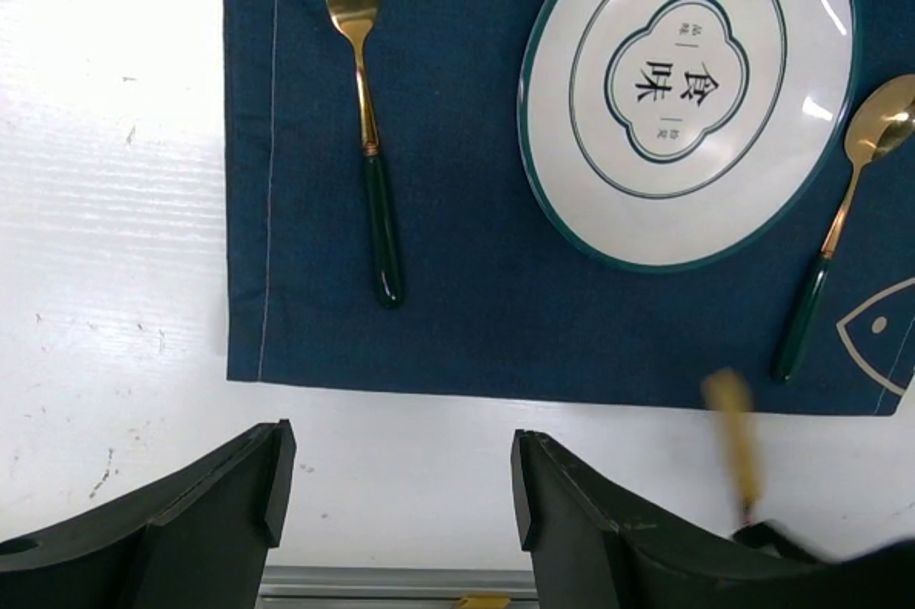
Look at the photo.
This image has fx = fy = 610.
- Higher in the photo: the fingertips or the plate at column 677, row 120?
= the plate at column 677, row 120
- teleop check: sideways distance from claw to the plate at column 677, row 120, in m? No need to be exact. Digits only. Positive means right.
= 0.14
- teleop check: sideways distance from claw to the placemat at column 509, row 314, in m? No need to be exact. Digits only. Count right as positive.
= 0.06
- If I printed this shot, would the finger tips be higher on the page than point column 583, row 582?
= yes
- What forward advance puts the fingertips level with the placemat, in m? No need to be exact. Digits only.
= 0.17
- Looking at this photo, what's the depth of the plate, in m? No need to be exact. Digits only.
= 0.32
